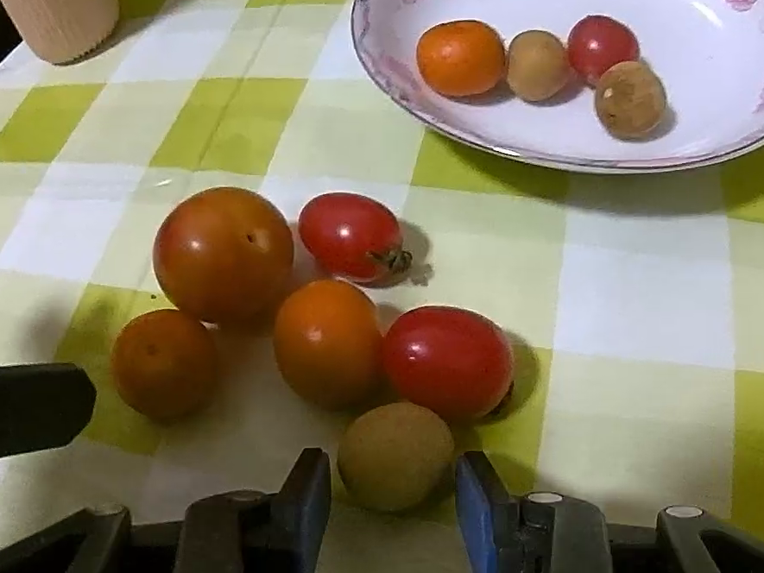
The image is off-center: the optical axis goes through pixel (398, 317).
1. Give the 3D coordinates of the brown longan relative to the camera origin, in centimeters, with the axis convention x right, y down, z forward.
[0.1, 3.6, 15.3]
